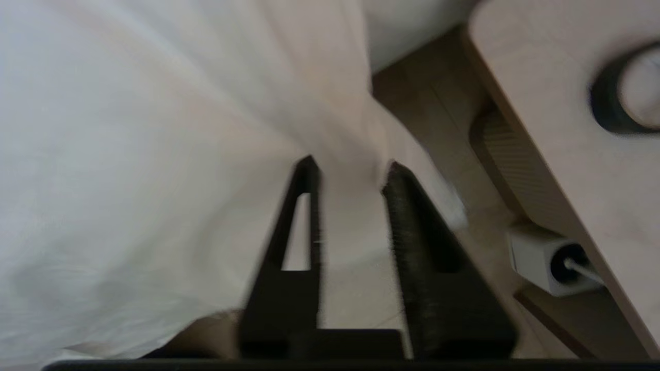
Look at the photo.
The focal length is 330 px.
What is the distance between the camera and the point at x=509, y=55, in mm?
236 mm
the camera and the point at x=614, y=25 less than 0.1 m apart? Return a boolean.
false
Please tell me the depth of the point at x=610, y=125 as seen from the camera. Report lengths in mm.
238 mm
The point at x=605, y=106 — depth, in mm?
231 mm
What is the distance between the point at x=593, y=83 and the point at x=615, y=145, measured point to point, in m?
0.051 m
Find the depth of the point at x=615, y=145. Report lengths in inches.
9.8 in
